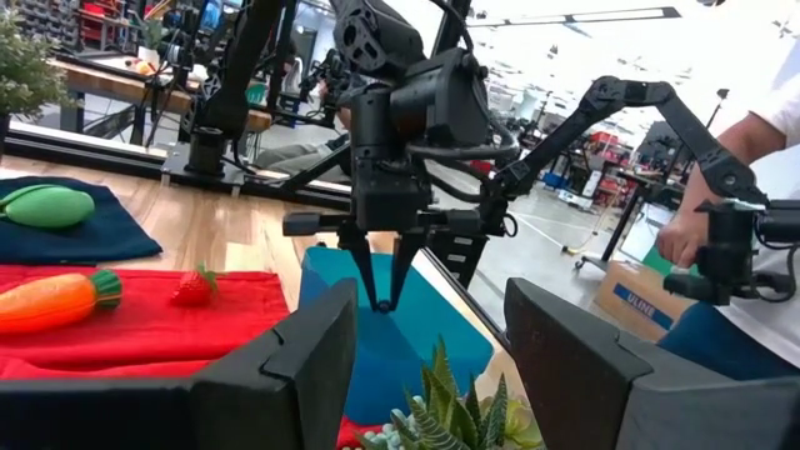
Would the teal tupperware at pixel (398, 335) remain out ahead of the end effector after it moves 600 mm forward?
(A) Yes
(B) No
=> B
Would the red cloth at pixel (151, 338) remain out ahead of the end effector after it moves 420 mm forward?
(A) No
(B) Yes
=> A
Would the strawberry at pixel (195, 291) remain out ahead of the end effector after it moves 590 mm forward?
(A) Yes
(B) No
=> B
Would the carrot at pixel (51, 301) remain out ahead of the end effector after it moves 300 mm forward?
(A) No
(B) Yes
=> A
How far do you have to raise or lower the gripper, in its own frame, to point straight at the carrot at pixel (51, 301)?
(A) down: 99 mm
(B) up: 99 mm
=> A
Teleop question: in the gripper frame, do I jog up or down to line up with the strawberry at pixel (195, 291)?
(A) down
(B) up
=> A
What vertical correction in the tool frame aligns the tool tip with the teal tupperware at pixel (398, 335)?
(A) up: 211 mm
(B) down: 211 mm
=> B
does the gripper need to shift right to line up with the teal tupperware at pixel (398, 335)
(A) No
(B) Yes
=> A
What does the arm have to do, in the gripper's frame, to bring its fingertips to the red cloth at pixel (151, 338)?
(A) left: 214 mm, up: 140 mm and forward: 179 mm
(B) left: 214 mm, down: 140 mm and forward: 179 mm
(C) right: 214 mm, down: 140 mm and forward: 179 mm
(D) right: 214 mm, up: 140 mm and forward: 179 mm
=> B
